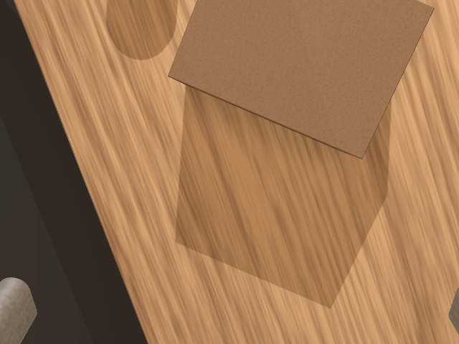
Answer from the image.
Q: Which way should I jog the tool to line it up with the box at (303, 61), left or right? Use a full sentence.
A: From the hand's current position, the box at (303, 61) is to the right.
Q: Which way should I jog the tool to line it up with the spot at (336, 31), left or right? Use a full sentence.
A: From the hand's current position, the spot at (336, 31) is to the right.
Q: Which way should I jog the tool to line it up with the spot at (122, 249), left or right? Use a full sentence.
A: From the hand's current position, the spot at (122, 249) is to the left.
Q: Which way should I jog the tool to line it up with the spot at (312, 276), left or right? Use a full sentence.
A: From the hand's current position, the spot at (312, 276) is to the right.
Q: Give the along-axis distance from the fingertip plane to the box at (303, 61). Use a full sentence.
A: The fingertips would draw even with the box at (303, 61) after a forward move of 247 mm.
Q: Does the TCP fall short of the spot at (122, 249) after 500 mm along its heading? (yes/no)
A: no
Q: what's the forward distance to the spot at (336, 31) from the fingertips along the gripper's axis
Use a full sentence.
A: The forward offset of the spot at (336, 31) from the gripper's fingertips along the gripper's axis is 255 mm.
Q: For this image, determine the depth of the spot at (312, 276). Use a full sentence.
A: The camera's distance to the spot at (312, 276) comes out to 433 mm.
